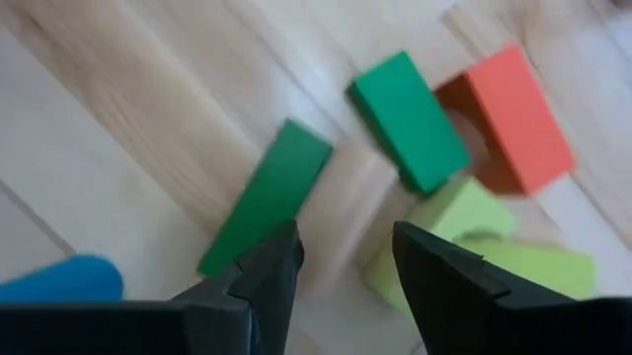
Prompt: Would the jaws have to travel up or down in the wrist-cam image to be aimed directly at the orange block at (513, 113)?
Response: Direction: up.

Prompt: How far should the hand move laterally to line up with the green block at (410, 118)?
Response: 2.8 cm right or so.

Prompt: Distance from the end of the fingers to the green bar at (268, 198), please.
Response: The green bar at (268, 198) is 4.4 cm away.

Prompt: What's the left-right separation from the fingertips to the orange block at (513, 113)?
Response: Probably 6.9 cm right.

